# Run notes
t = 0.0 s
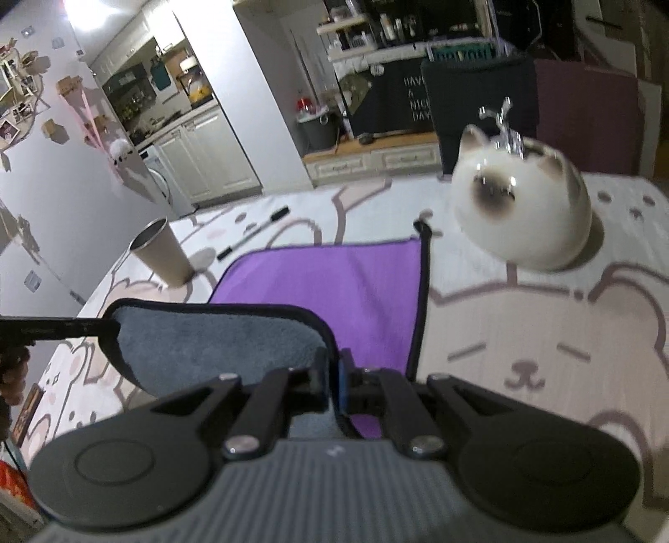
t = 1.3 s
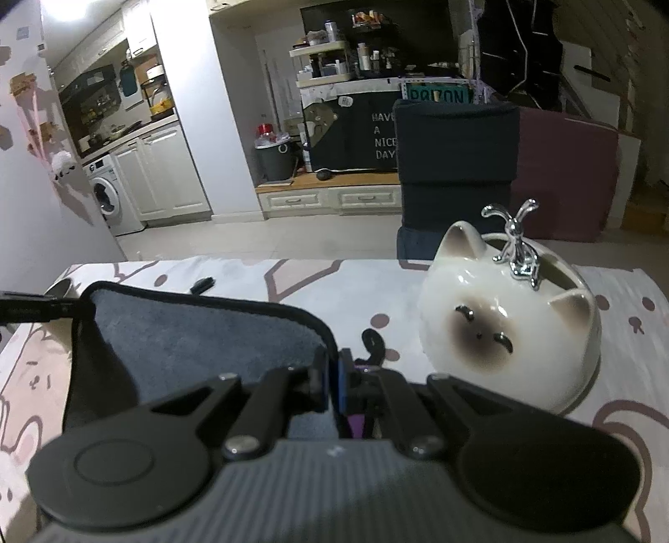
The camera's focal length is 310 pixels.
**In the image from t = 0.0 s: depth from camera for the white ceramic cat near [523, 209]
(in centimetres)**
24.1 cm

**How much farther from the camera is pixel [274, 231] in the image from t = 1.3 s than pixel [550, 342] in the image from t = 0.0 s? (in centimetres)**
177.9 cm

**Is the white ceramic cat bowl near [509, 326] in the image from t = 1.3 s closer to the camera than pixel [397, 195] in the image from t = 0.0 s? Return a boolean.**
true

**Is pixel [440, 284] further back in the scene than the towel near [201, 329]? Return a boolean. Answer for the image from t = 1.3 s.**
true

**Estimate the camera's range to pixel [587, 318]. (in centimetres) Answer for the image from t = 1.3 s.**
14.6 cm

